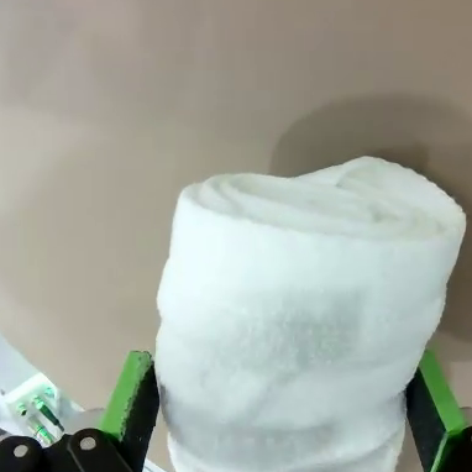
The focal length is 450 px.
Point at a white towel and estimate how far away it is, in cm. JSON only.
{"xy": [307, 304], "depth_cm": 9.3}
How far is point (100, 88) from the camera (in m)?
0.20
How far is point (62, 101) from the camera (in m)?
0.22
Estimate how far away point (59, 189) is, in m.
0.24
